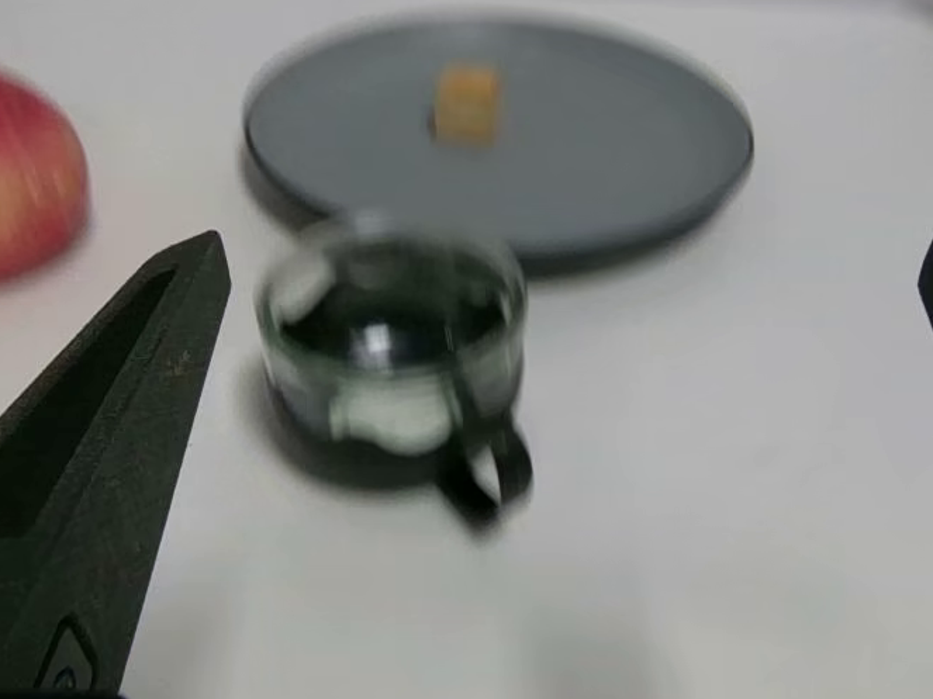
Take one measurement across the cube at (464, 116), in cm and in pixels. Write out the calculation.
True size ≈ 3.7 cm
Endpoints: (462, 145), (469, 64)
Size in pixels = √((469 - 462)² + (145 - 64)²) = 81 px
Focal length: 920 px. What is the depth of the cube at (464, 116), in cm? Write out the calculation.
Depth = focal length × true size / size in pixels = 920 × 3.7 / 81 = 42.0 cm
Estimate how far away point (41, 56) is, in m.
0.49
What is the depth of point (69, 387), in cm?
9.4
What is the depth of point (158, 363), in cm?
10.3
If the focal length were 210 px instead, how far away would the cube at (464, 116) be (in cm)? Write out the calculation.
Depth = focal length × true size / size in pixels = 210 × 3.7 / 81 = 9.6 cm
